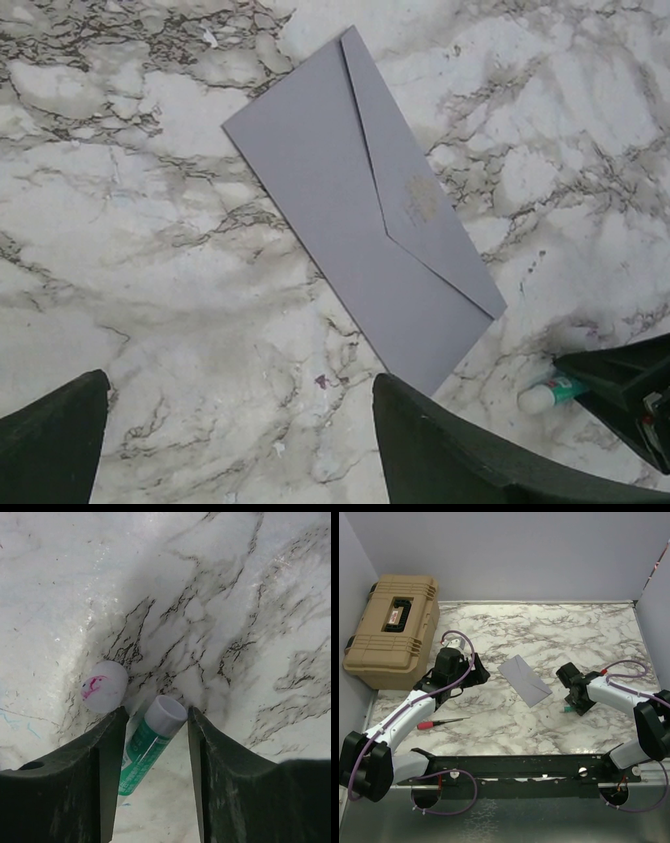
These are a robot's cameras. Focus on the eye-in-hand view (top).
the grey-lilac envelope at (369, 223) left/right of gripper = right
forward gap from the jaw tips along the approach axis to the grey-lilac envelope at (369, 223) (centimeters) = 16.8
